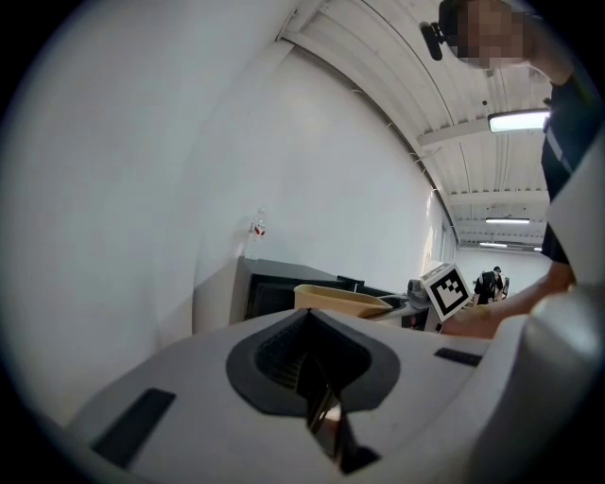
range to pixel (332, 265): 0.905 m
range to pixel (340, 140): 0.906 m
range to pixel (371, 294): 0.429 m
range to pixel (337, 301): 0.202 m
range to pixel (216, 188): 0.563 m
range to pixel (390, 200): 1.249 m
